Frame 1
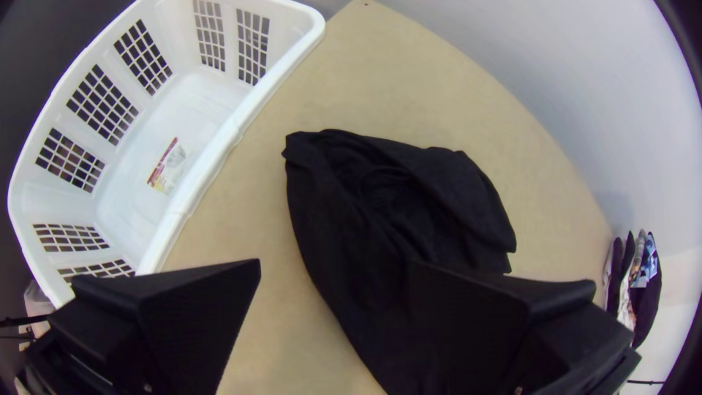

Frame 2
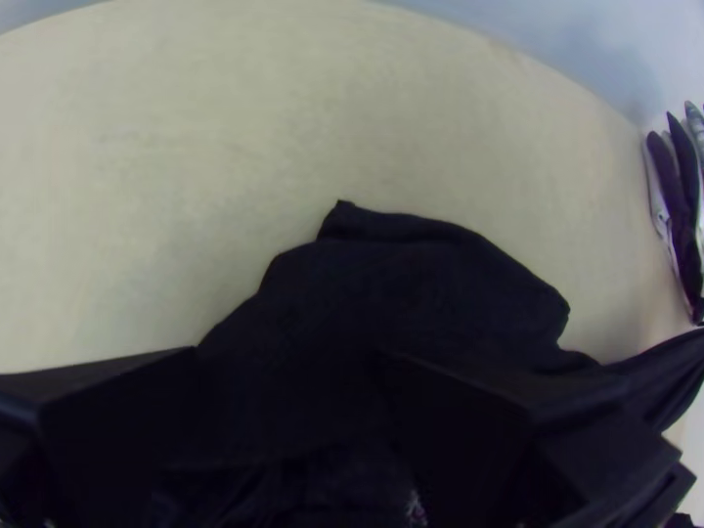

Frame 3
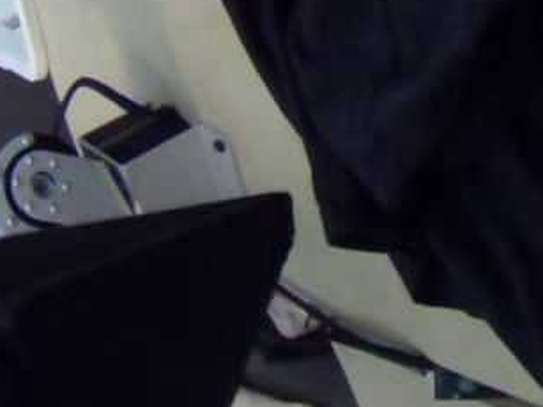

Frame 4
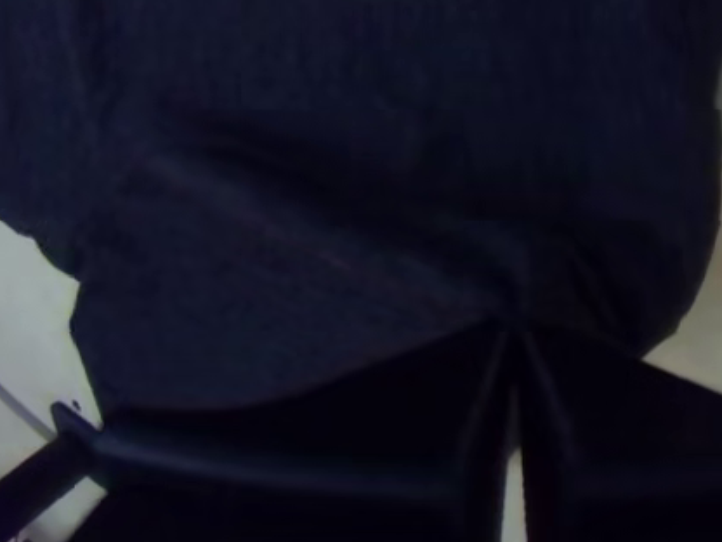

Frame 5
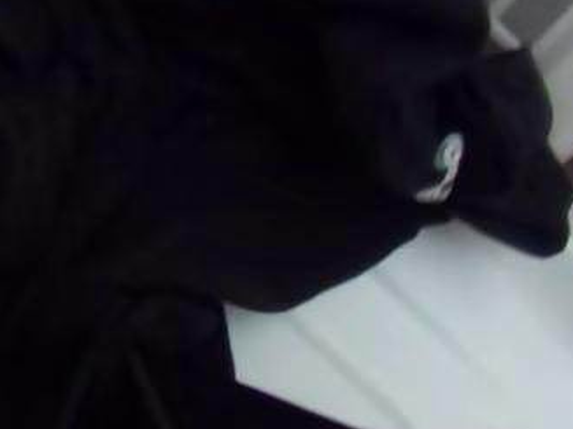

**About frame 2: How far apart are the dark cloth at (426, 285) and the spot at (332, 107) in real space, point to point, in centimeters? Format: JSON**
{"result_cm": 11.3}

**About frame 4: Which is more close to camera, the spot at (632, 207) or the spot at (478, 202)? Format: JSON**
{"result": "spot at (632, 207)"}

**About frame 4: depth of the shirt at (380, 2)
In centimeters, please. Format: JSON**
{"result_cm": 13.5}

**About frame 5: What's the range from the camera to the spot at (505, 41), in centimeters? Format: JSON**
{"result_cm": 19.9}

